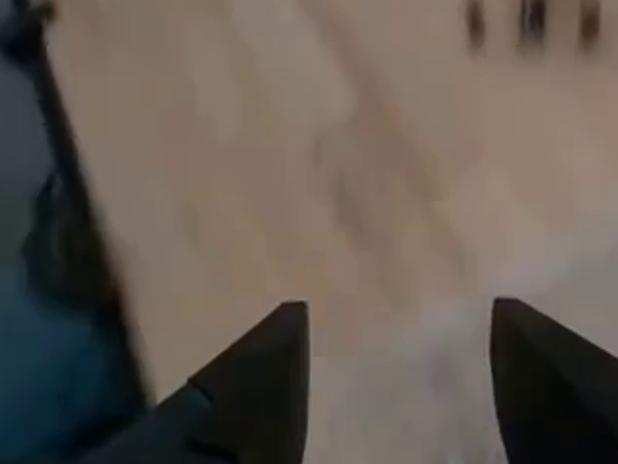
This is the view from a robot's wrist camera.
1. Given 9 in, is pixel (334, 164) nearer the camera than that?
no
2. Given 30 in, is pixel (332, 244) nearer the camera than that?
yes
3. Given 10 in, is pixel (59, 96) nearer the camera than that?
no
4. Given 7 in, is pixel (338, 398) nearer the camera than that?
no
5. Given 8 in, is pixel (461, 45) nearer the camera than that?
no
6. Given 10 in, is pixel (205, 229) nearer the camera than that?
no
